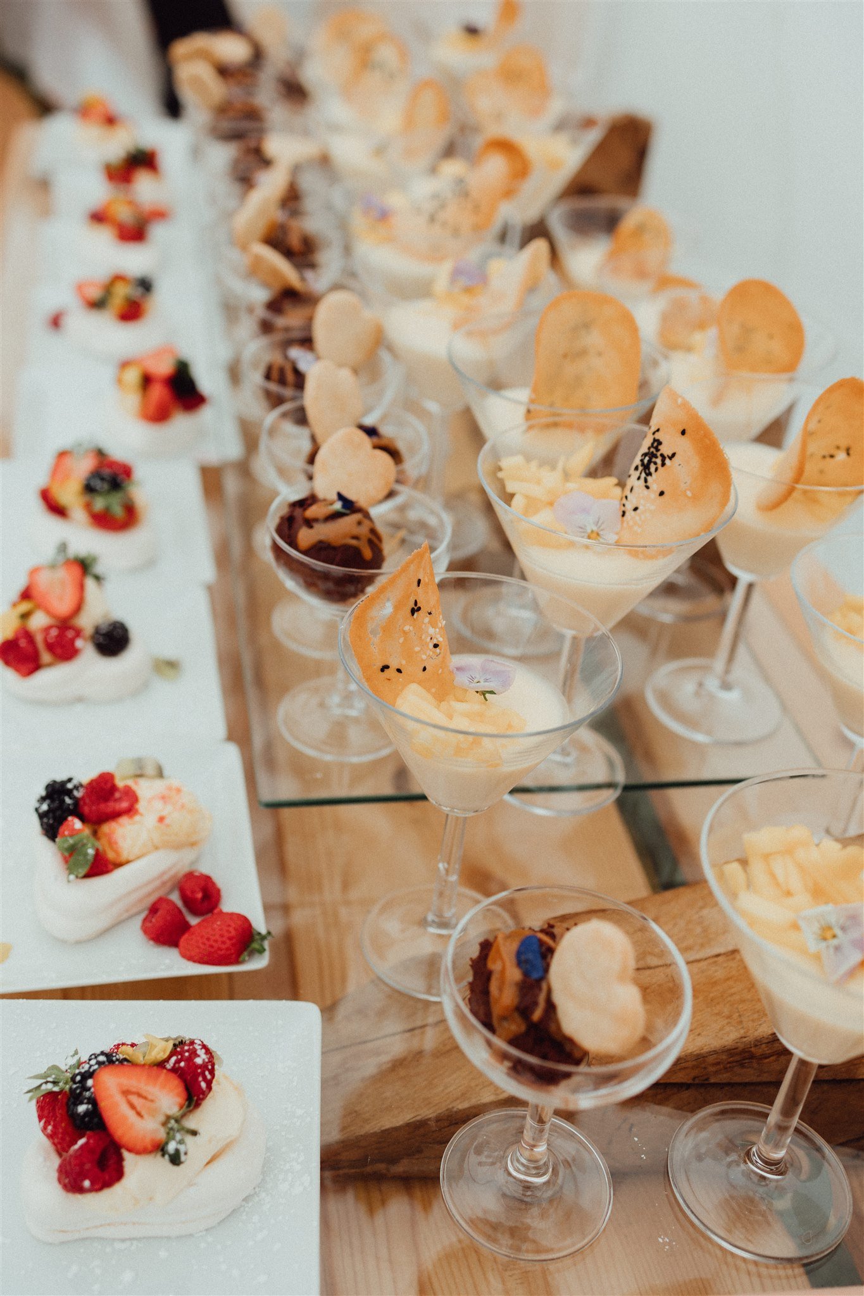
What would you say the width of the curved tuile cookie at <674, 477> is? Give it in centimetres. Format: JSON
=> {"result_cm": 6}
From where the camera stands, is the fresh strawberry at <138, 1104> or the curved tuile cookie at <674, 477> closer? Format: JSON
=> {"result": "fresh strawberry"}
How wide is the whole strawberry at <221, 940>, so I know how far to open the claw? Give it in centimetres. Format: JSON
=> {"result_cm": 2}
Planning a pinch grasp on the fruit tart at <140, 1143>: how wide is it? Give it in centimetres. Format: JSON
=> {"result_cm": 8}
